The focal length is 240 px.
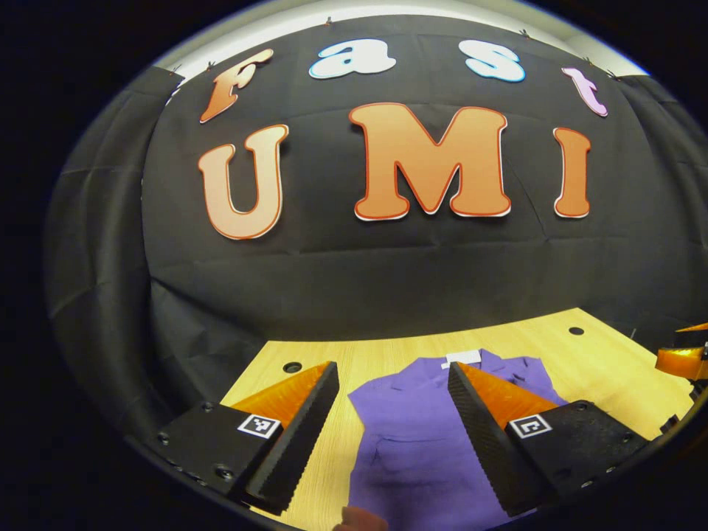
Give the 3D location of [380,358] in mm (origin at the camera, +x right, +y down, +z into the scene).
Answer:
(67, 291, 606)

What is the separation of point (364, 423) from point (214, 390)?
73.5 centimetres

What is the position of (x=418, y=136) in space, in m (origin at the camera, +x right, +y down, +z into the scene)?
(0.136, -0.343, 0.461)

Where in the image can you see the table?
[600,368]

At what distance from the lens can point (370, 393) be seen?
46.1 cm

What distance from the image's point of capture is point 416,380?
47.7 centimetres

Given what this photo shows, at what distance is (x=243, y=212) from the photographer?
0.594 meters

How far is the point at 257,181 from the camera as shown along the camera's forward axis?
1.821 feet

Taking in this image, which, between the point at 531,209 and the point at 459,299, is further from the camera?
the point at 459,299

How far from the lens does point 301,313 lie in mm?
693

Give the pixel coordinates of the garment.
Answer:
(409, 450)

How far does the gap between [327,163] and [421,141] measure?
0.750 feet

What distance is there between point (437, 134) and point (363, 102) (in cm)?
20.7

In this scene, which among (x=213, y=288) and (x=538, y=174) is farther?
(x=213, y=288)

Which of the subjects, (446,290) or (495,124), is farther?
(446,290)

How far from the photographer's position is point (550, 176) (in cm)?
42.3

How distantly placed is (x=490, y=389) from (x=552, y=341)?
2.182 feet

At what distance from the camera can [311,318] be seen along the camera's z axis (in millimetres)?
697

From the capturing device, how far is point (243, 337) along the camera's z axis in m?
0.758
